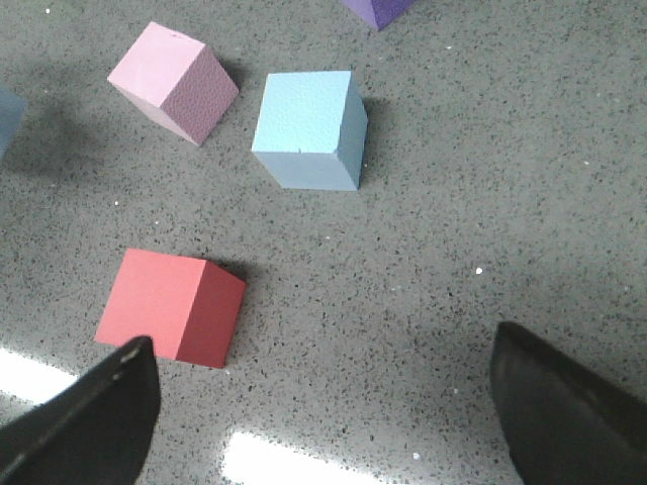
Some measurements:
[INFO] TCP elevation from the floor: 206 mm
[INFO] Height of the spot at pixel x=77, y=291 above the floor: 0 mm
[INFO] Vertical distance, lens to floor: 323 mm
